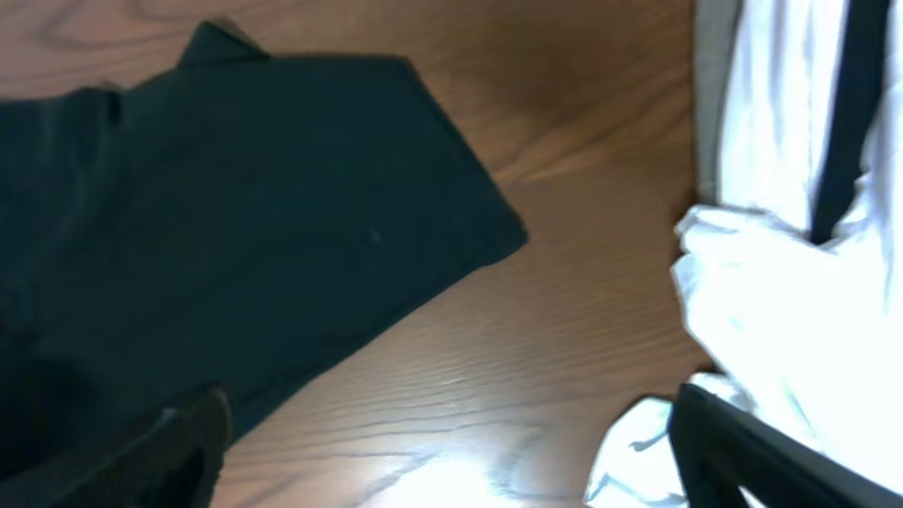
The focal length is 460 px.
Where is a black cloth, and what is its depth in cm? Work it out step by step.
Pixel: (251, 202)
Edges: (154, 77), (281, 401)
Size in the image = √((281 - 154)² + (401 - 77)²) = 348 px
Physical size ≈ 29.7 cm
Depth = focal length × physical size / size in the image = 460 × 29.7 / 348 = 39.3 cm
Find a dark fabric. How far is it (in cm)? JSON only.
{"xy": [857, 98], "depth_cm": 29.0}
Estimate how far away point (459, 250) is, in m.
0.349
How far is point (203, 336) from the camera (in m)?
0.372
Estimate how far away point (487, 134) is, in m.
0.353
